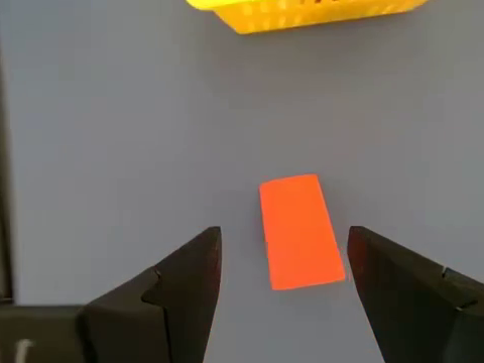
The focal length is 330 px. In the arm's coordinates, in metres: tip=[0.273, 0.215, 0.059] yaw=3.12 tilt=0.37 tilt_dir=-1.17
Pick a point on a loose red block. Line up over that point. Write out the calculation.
Loose red block: pixel (300, 231)
Where the gripper would land: (290, 223)
Gap right in the picture ~ 0.005 m
Gap up in the picture ~ -0.003 m
Picture right, in the arm's axes = (cos(yaw), sin(yaw)) = (cos(3.12), sin(3.12)) = (-1.000, 0.022)
Picture up, in the arm's axes = (-sin(yaw), cos(yaw)) = (-0.022, -1.000)
Move = gap right * picture right + gap up * picture up = 0.005 * (-1.000, 0.022) + (-0.003) * (-0.022, -1.000) = (-0.005, 0.003) m
Goal = tip + move = (0.273, 0.215) + (-0.005, 0.003) = (0.268, 0.218) m
Distance to move = sqrt((-0.005)**2 + 0.003**2) = 0.006 m
Lined up already (within 0.02 m)? 0.006 < 0.02, so yes
